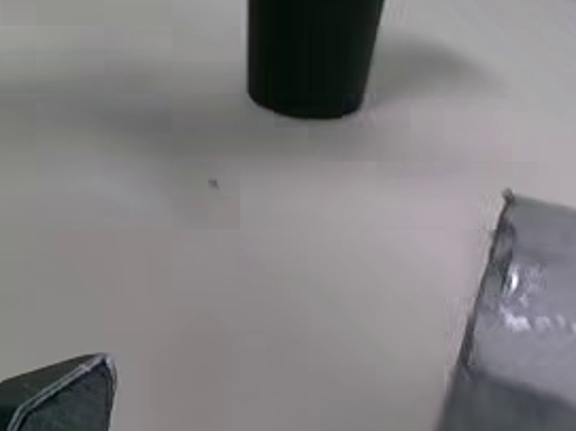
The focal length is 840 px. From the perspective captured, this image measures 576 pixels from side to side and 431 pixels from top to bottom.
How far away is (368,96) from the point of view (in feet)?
1.499

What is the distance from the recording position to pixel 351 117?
1.415 ft

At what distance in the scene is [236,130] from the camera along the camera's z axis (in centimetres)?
40.1

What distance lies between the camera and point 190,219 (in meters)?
0.324

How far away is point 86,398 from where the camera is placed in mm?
90

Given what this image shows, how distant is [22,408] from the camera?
0.244 feet
